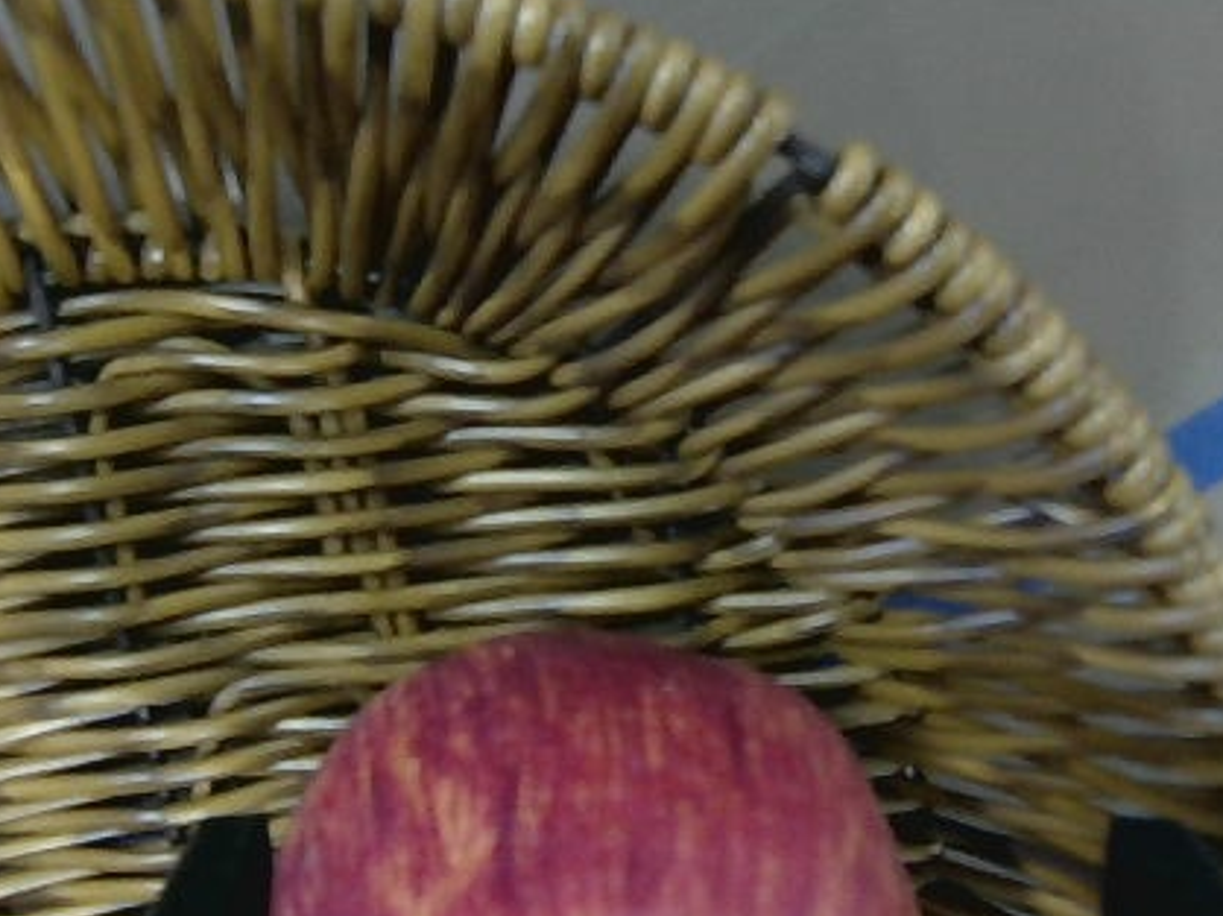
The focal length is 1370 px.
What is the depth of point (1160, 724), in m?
0.161
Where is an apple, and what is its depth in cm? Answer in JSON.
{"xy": [598, 879], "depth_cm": 11.3}
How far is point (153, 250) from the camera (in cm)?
15.9
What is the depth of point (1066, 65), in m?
0.166
